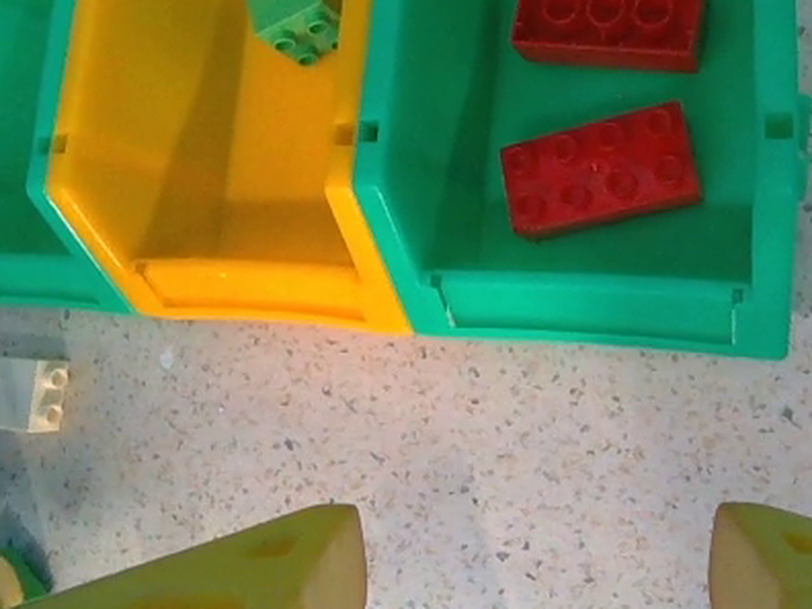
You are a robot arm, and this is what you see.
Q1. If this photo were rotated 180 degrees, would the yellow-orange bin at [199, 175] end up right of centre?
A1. yes

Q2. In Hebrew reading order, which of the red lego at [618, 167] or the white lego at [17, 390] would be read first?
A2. the red lego

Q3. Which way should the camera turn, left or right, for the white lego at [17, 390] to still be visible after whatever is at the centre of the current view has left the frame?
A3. left

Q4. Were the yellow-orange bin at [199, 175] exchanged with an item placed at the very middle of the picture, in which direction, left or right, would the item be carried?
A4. left

